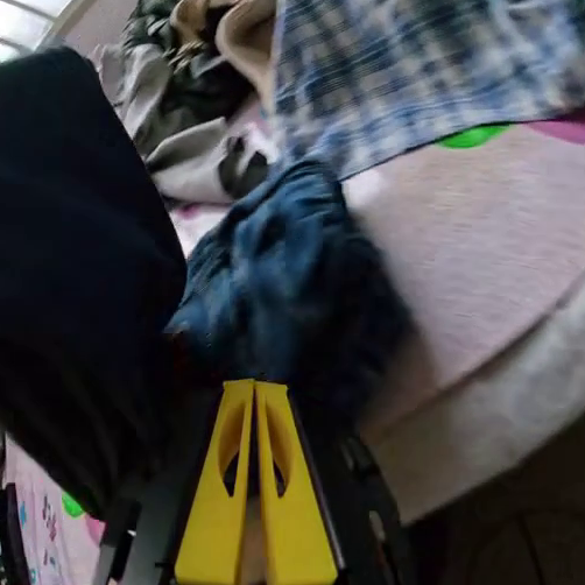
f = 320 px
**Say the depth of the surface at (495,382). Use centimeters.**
Approximately 21.7 cm.

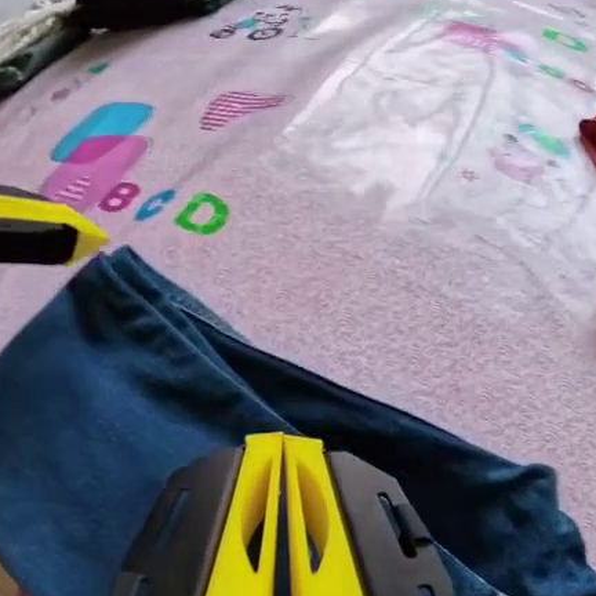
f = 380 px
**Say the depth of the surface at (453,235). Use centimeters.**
Approximately 35.4 cm.

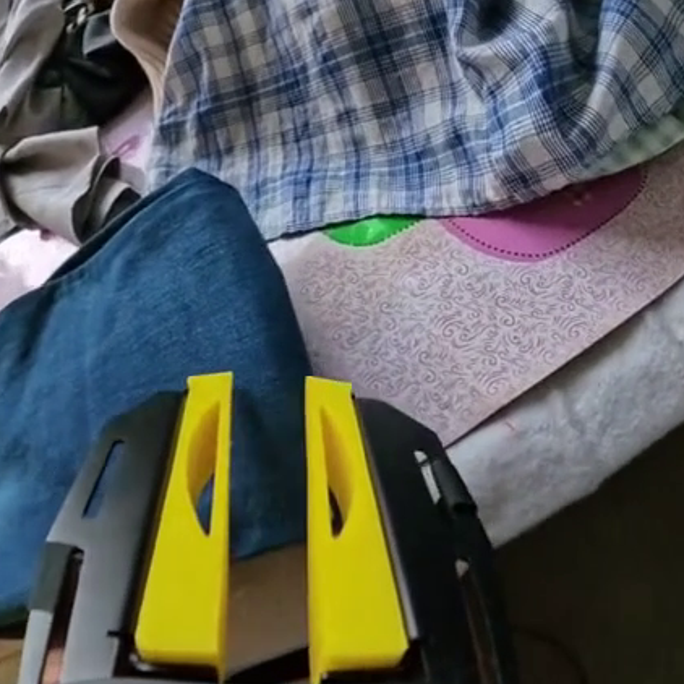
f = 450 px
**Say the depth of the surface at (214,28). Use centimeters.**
Approximately 37.8 cm.

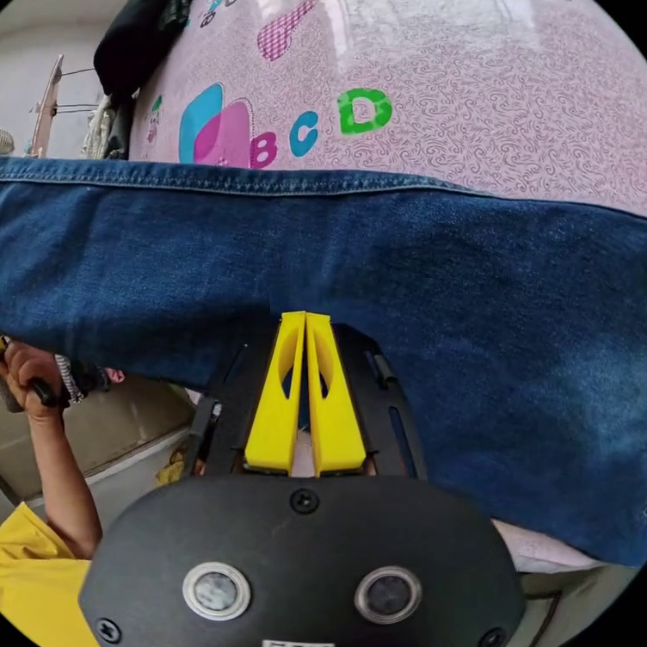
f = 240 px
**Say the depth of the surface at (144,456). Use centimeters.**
Approximately 164.4 cm.

